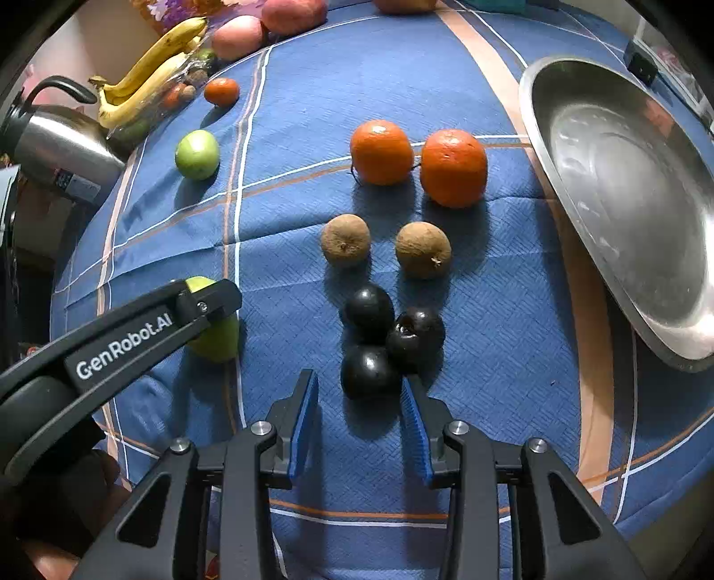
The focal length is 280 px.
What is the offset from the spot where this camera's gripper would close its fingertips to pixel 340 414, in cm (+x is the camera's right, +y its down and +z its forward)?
(-0.9, 1.9, 0.3)

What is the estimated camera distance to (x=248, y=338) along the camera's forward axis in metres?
0.15

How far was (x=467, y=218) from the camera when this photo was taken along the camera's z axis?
0.419 ft

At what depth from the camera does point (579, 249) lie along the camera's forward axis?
108mm

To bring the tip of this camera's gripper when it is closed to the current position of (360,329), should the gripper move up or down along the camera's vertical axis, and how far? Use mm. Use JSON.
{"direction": "up", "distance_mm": 27}

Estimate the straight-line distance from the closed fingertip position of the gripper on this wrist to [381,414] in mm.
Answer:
20

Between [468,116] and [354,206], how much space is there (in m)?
0.10

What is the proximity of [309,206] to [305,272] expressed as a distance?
0.133 feet

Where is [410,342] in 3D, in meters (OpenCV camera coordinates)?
(0.023, 0.015, 0.110)

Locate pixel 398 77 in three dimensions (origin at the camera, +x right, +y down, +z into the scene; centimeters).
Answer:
(3.2, -16.9, 14.8)

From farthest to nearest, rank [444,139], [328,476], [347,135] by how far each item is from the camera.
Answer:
1. [347,135]
2. [328,476]
3. [444,139]

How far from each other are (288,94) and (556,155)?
20.9 centimetres

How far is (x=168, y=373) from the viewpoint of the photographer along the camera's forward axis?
0.17 metres

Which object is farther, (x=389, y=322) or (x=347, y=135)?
(x=347, y=135)

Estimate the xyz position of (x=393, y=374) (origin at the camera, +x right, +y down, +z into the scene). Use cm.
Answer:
(1.7, 2.9, 11.6)

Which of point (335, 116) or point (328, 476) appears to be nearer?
point (328, 476)

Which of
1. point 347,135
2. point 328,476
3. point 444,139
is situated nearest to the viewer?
point 444,139

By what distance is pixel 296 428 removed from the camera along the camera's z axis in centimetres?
8.0

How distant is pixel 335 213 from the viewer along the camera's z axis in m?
0.15

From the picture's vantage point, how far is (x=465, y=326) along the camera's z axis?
0.12 m

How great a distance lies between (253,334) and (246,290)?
1.08 inches

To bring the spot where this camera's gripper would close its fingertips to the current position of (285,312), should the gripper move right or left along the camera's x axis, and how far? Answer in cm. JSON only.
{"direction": "left", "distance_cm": 4.0}

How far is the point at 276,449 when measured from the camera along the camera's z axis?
0.07m

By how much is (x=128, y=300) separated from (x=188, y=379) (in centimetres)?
12.2

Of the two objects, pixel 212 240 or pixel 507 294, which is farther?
pixel 212 240

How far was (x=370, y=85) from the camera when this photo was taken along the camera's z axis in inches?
6.04

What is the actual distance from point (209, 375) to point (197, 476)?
111 mm
